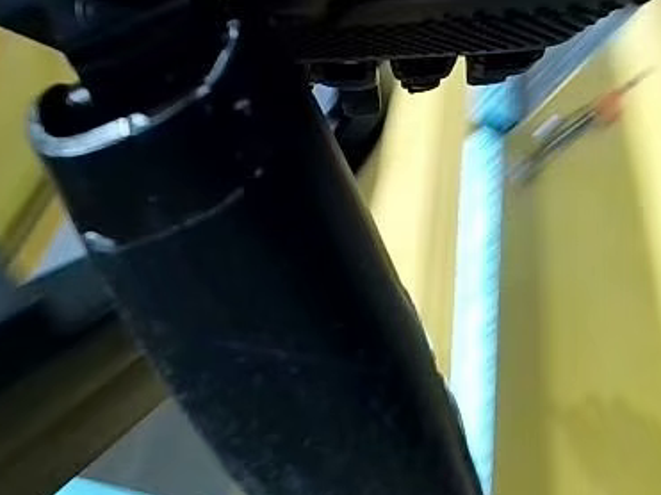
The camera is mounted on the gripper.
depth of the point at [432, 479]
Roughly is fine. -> I'd estimate 91 millimetres.
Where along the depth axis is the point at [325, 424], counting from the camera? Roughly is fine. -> Somewhere near 81 millimetres.
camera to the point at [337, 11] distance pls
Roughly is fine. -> Its depth is about 63 millimetres.
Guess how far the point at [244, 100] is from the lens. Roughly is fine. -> I'd say 59 millimetres.
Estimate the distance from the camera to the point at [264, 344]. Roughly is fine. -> The camera is 73 millimetres from the point at [264, 344].
